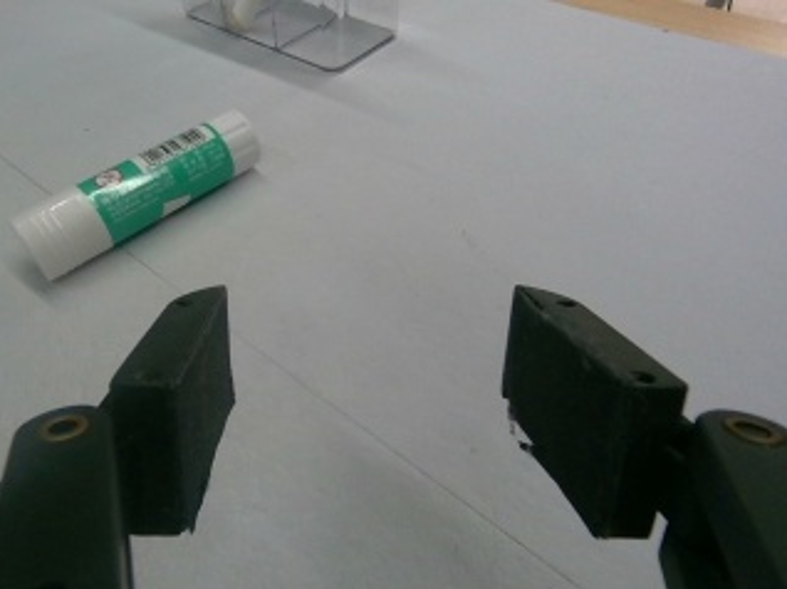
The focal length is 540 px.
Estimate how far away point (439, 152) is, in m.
0.236
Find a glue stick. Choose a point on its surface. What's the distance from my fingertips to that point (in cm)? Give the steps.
Where the fingertips would meet: pixel (362, 337), depth ~ 11.2 cm
Glue stick: pixel (100, 211), depth ~ 18.9 cm
Ahead = object depth - fingertip depth = 18.9 - 11.2 = 7.7 cm
Right of the fingertips ~ -8.6 cm
Down from the fingertips ~ -3.9 cm
Total distance = sqrt(ahead**2 + right**2 + down**2) = sqrt(7.7**2 + (-8.6)**2 + (-3.9)**2) = 12.2 cm
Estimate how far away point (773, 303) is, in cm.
17.8
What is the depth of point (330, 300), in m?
0.185
